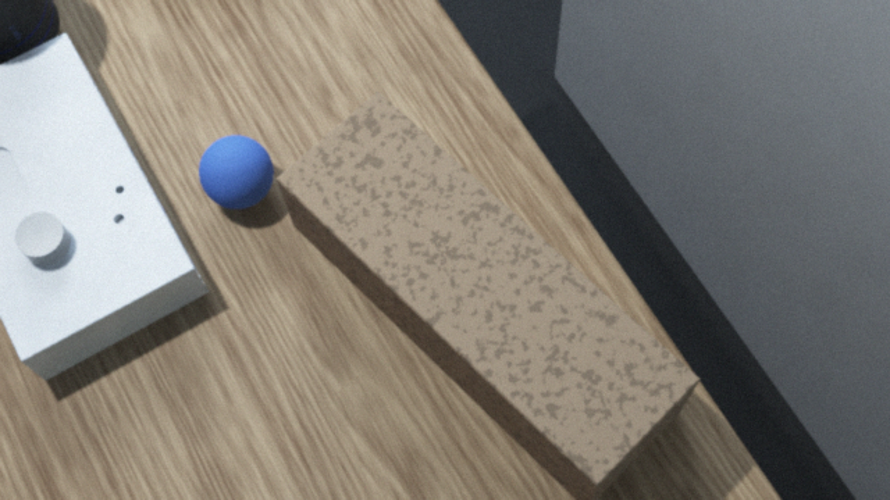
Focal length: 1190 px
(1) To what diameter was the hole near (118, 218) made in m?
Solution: 0.006 m
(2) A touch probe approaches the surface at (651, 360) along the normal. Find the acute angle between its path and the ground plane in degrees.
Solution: 90°
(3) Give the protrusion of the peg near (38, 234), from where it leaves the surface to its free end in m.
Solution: 0.012 m
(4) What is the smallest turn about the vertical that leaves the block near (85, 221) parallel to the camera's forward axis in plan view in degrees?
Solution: 26°
